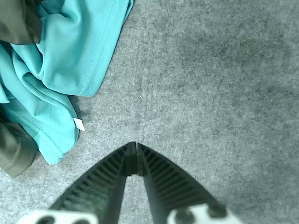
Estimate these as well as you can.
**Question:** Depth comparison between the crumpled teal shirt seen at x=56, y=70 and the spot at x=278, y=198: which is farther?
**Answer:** the spot at x=278, y=198

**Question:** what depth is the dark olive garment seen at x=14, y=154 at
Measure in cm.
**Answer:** 21.6 cm

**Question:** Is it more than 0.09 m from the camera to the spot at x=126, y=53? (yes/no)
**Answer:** yes

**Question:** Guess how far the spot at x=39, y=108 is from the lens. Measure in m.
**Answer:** 0.214 m

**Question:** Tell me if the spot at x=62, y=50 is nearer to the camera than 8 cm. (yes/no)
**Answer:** no

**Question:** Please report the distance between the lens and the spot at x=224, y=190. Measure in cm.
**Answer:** 24.3 cm

